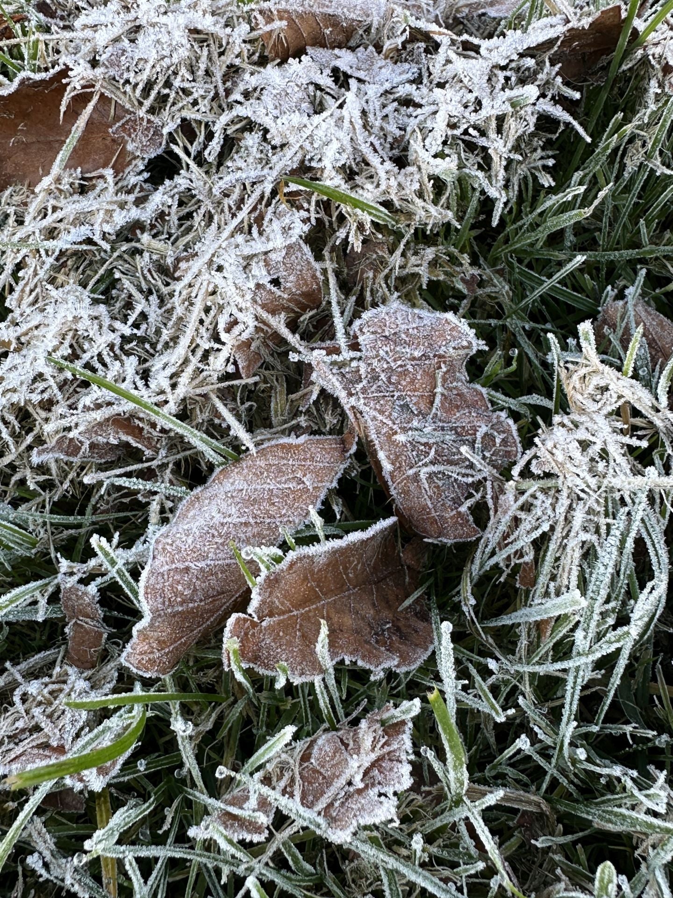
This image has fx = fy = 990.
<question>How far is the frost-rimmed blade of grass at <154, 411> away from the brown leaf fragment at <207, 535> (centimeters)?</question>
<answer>2.9</answer>
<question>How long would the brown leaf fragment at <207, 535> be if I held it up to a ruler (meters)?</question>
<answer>0.060</answer>
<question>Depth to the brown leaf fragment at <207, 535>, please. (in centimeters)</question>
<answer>20.0</answer>
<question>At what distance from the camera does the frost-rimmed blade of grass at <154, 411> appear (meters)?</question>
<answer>0.207</answer>
